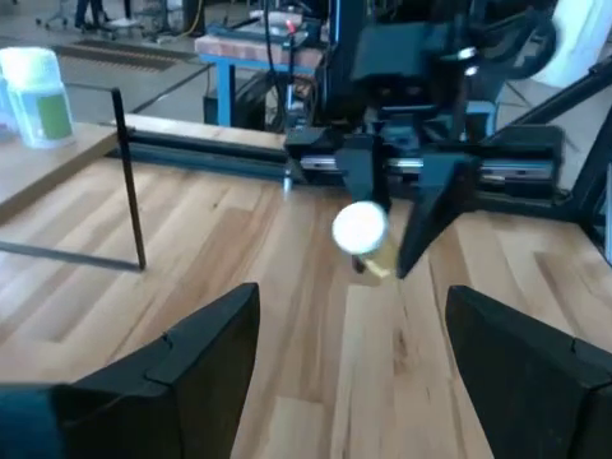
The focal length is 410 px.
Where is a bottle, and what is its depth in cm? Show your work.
Location: (36, 89)
Edges: (12, 102), (63, 89)
Span in the image = sqrt((63 - 12)^2 + (102 - 89)^2) = 53 px
Actual span ≈ 3.4 cm
Depth = focal length * actual span / span in the image = 410 * 3.4 / 53 = 26.3 cm
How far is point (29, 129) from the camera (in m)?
0.286
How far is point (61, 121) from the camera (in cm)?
29.2
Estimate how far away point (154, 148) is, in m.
0.625
